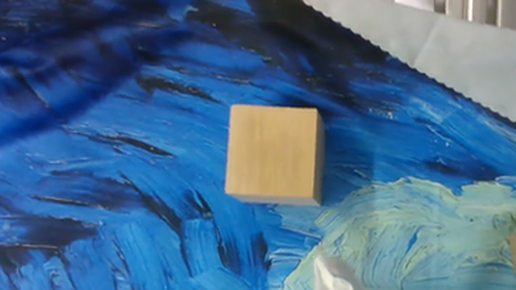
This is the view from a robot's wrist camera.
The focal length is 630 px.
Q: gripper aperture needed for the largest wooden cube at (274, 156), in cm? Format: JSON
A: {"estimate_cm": 6.1}
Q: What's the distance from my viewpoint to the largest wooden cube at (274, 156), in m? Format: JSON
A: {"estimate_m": 0.416}
